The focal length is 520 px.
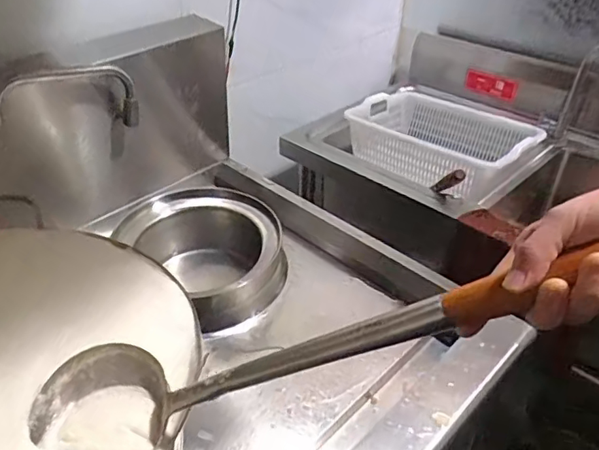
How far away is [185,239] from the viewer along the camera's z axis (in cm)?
102.7

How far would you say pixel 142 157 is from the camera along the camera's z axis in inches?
49.80

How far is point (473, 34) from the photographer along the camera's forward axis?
4.579 ft

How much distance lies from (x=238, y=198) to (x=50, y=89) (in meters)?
0.398

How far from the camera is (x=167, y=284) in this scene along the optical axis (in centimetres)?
66.5

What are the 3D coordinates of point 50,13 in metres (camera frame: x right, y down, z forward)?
(-0.485, -0.411, 1.010)

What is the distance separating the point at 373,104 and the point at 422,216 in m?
0.427

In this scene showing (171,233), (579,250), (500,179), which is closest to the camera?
(579,250)

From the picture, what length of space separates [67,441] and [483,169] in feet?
3.083

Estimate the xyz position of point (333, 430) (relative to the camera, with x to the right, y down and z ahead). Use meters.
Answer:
(0.050, 0.307, 0.777)

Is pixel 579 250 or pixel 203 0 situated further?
pixel 203 0

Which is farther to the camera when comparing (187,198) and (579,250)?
(187,198)

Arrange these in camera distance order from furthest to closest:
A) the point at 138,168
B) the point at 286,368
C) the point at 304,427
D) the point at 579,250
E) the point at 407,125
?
the point at 407,125 → the point at 138,168 → the point at 304,427 → the point at 286,368 → the point at 579,250

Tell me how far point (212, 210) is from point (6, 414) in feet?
1.919

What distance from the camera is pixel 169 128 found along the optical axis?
47.67 inches

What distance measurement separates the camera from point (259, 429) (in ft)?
2.464

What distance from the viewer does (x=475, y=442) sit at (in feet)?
3.996

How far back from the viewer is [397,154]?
1.294 meters

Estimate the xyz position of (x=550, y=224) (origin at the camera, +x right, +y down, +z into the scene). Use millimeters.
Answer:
(145, 0, 309)

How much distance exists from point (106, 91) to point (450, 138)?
880 millimetres

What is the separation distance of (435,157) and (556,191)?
30.2 centimetres

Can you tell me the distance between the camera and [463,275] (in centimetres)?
110.7

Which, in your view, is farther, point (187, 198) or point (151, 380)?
point (187, 198)
